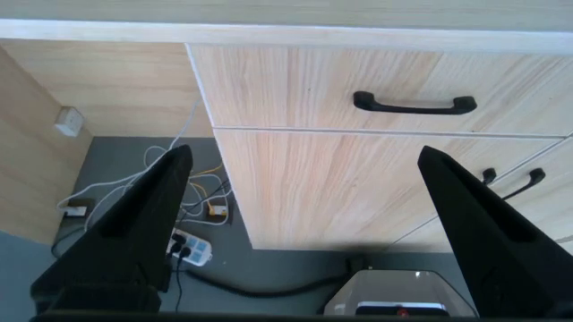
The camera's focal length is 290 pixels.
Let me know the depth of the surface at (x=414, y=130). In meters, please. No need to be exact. around 0.37 m
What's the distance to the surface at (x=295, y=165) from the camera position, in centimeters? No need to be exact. around 45 cm
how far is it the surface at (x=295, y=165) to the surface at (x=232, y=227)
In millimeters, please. around 667 mm
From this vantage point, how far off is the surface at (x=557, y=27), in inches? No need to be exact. around 10 in
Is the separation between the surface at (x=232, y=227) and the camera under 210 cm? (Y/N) Y
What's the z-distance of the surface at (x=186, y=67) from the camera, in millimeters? around 865 mm
